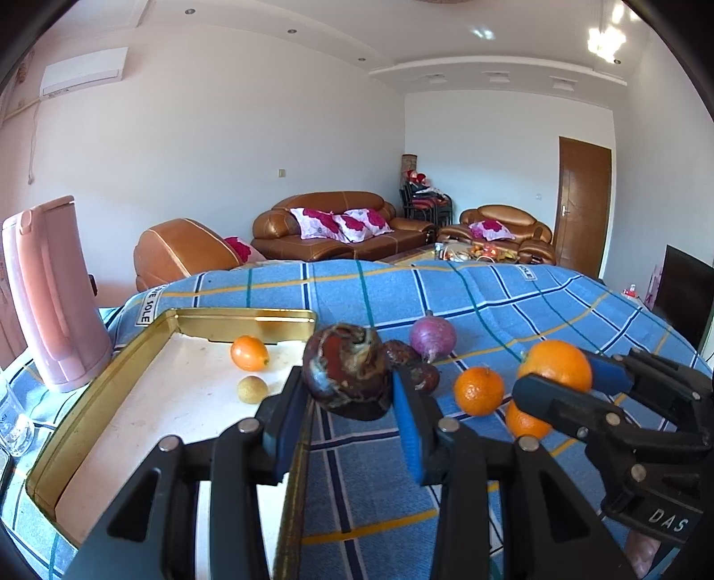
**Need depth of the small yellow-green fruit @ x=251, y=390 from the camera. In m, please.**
0.214 metres

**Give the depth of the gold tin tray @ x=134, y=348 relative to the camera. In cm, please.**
21.8 centimetres

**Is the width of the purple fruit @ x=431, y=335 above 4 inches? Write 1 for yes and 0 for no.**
0

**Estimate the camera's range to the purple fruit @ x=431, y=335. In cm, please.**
27.0 centimetres

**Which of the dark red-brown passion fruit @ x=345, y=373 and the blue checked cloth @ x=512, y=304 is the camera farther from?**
the blue checked cloth

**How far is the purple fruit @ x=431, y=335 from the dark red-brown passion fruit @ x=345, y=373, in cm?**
19.1 centimetres

